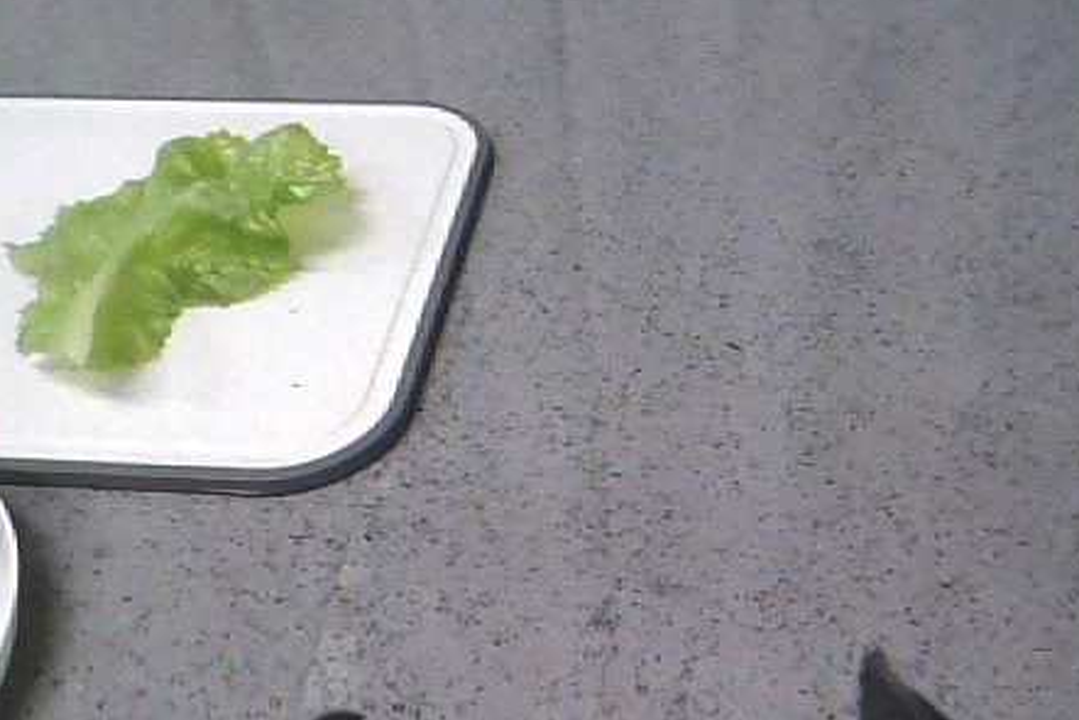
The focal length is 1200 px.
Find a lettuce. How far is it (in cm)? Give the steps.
Position in the image: (174, 246)
Edge pixels: (17, 338), (329, 149)
Apparent span = √((329 - 17)² + (338 - 149)²) = 365 px
Physical span ≈ 14.3 cm
Depth = focal length × physical span / apparent span = 1200 × 14.3 / 365 = 47.0 cm
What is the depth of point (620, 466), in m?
0.404
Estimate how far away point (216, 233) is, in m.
0.470
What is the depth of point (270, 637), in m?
0.361
